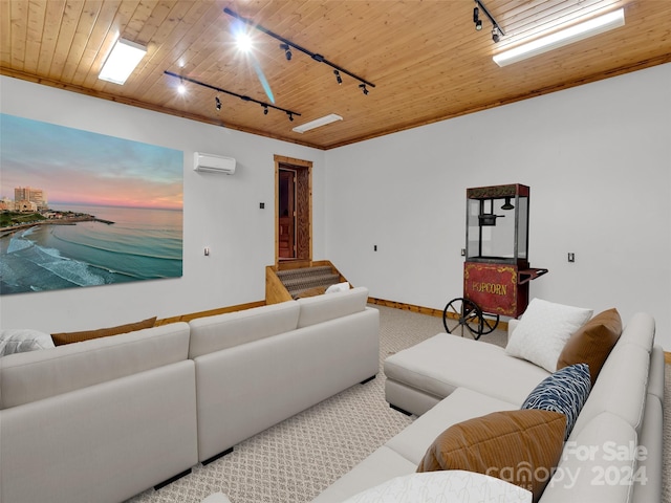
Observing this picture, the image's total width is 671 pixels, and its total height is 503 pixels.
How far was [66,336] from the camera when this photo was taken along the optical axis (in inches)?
67.5

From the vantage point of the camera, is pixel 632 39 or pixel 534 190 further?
pixel 534 190

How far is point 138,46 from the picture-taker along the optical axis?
3.11m

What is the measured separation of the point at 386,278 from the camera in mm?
6051

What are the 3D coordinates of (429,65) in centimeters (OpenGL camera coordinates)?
(101, 199, -356)

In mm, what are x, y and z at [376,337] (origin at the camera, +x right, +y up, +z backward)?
(372, -778, -2988)

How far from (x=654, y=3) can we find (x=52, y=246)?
20.7ft

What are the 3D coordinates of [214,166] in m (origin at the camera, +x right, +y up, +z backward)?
(-1.89, 1.34, -5.20)

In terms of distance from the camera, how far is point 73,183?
13.4 ft

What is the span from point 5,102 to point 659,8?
6.24 meters

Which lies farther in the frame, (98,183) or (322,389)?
(98,183)

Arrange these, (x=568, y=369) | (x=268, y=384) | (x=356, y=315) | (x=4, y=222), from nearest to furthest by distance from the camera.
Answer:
(x=568, y=369) < (x=268, y=384) < (x=356, y=315) < (x=4, y=222)

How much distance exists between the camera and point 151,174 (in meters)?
4.69

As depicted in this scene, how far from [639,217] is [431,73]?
2.74m

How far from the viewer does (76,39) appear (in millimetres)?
3047

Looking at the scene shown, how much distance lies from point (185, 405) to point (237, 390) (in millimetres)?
312

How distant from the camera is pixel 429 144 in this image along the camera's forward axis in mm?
5352

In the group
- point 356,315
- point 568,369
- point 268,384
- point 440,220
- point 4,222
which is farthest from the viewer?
point 440,220

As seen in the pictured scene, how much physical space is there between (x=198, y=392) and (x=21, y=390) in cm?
75

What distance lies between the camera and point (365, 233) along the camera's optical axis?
641 cm

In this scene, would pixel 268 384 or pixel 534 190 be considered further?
pixel 534 190

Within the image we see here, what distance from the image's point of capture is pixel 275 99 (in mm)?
4504

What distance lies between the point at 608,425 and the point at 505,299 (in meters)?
3.09
